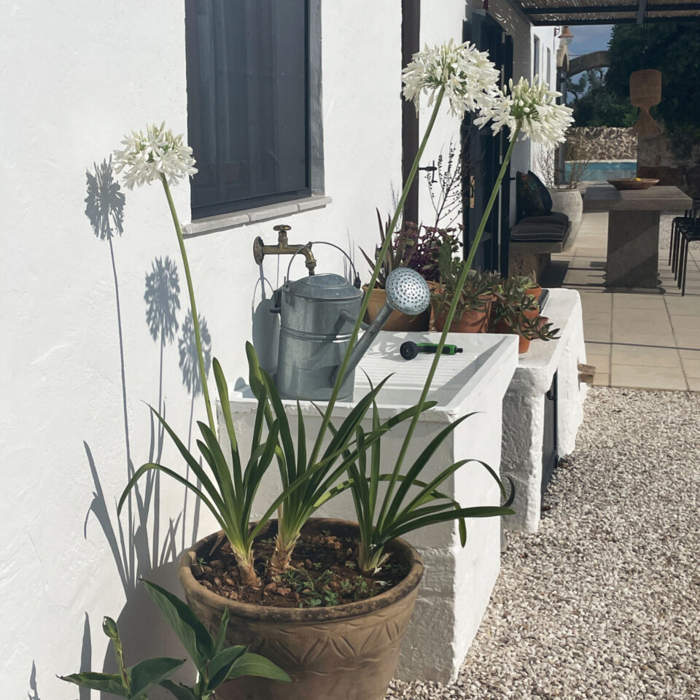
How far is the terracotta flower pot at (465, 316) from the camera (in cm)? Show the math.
Edge pixels: (434, 316), (490, 314)
Physical size ≈ 20.1 cm
Size in pixels = √((490 − 434)² + (316 − 314)²) = 56 px
Focal length ≈ 890 px
Depth = focal length × physical size ÷ size in pixels = 890 × 20.1 ÷ 56 = 319.4 cm
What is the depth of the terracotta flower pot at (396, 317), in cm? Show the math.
Edge pixels: (367, 304), (429, 327)
Physical size ≈ 24.0 cm
Size in pixels = √((429 − 367)² + (327 − 304)²) = 66 px
Depth = focal length × physical size ÷ size in pixels = 890 × 24.0 ÷ 66 = 323.6 cm
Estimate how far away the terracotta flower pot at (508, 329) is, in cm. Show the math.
Edge pixels: (494, 319), (529, 347)
Physical size ≈ 16.6 cm
Size in pixels = √((529 − 494)² + (347 − 319)²) = 45 px
Depth = focal length × physical size ÷ size in pixels = 890 × 16.6 ÷ 45 = 328.3 cm
